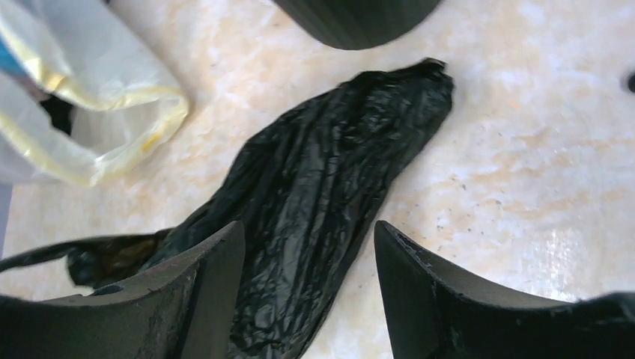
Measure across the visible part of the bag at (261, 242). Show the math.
Real size ≈ 16.9 cm
Edges: (227, 176), (312, 339)
Size in pixels = √((312 - 227)² + (339 - 176)²) = 184 px
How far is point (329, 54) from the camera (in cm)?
34.9
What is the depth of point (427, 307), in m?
0.079
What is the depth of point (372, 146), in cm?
26.2
